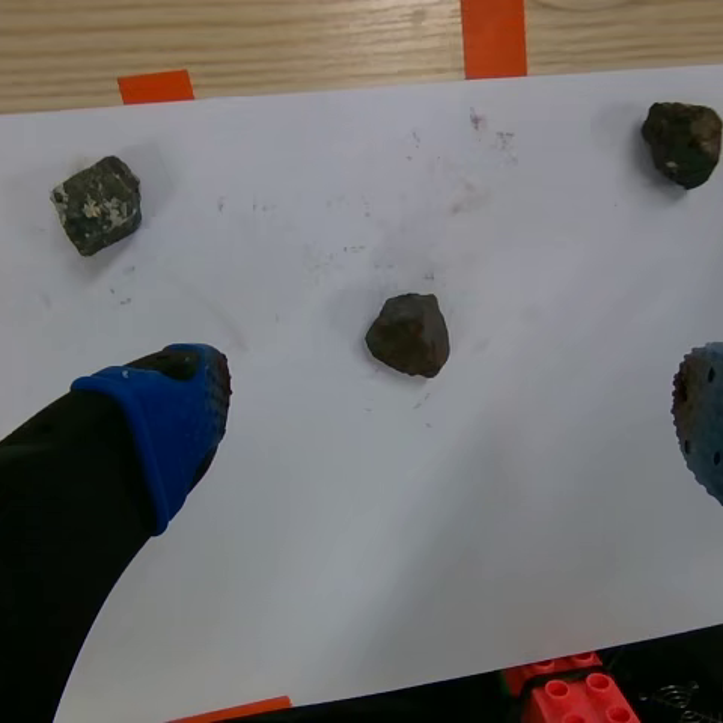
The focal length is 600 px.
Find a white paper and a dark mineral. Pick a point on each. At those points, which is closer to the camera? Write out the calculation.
White paper: at (389, 530), depth ≈ 20.9 cm
Dark mineral: at (98, 202), depth ≈ 15.6 cm
Comparison: 15.6 < 20.9
Closer: dark mineral
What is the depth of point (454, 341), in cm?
19.9
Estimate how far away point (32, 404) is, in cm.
18.2
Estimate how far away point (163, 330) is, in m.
0.184
